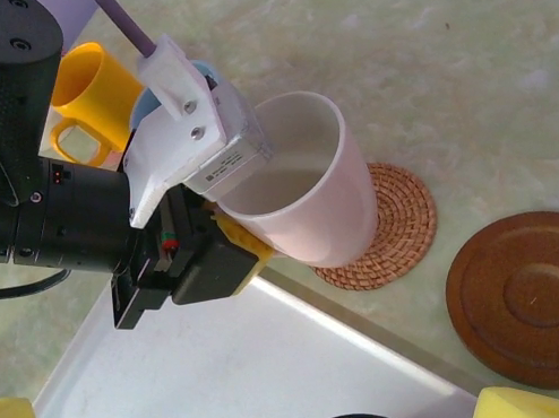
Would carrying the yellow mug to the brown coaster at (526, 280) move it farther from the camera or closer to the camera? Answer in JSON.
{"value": "closer"}
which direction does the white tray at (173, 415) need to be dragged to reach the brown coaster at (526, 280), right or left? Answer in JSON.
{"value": "right"}
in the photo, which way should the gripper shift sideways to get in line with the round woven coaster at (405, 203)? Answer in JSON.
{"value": "right"}
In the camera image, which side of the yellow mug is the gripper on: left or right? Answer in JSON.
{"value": "right"}
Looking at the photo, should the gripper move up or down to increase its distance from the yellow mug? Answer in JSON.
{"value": "down"}
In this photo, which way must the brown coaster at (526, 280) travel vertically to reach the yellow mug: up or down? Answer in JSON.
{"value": "up"}
